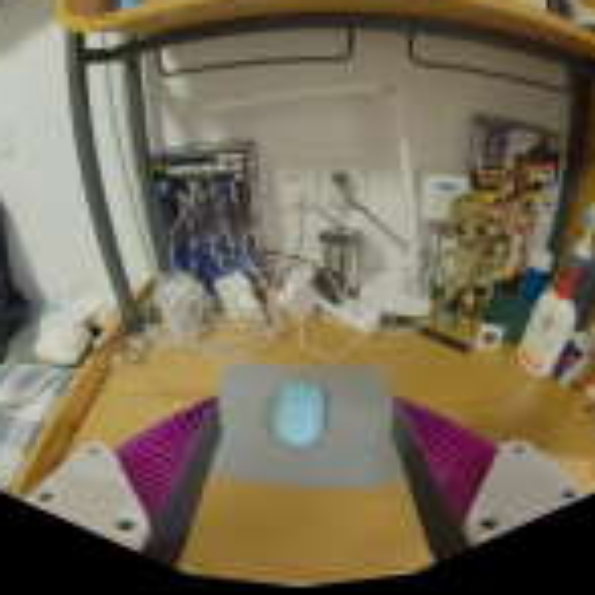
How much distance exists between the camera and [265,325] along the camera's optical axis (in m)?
0.659

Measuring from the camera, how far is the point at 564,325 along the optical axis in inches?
16.56

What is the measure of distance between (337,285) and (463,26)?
47.7cm

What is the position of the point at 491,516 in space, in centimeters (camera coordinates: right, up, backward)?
(4.9, -5.7, -6.6)

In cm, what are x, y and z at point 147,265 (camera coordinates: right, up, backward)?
(-36.5, 7.4, -80.9)

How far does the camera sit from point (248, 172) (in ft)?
1.943

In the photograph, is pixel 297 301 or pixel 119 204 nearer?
pixel 297 301

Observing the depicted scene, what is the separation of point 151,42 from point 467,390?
28.77 inches

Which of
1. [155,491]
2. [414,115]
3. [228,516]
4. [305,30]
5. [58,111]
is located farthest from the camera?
[58,111]

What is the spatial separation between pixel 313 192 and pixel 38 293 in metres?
0.956

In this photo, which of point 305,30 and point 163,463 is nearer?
point 163,463

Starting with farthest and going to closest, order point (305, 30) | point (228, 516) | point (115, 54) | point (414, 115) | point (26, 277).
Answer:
1. point (26, 277)
2. point (414, 115)
3. point (305, 30)
4. point (115, 54)
5. point (228, 516)

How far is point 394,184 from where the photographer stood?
64.3cm

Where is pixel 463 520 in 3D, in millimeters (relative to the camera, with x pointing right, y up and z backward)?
(41, -58, -69)

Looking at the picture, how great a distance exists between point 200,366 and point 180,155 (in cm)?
37.2

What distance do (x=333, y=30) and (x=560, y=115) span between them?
493 mm

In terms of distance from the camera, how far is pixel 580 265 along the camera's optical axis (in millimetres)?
482

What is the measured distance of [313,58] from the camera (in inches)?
16.55

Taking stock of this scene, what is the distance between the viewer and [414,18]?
0.352 m

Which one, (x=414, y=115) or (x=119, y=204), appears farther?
(x=119, y=204)

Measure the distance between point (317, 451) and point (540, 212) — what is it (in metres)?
0.587

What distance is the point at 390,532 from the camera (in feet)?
1.098

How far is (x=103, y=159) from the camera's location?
65.7 cm
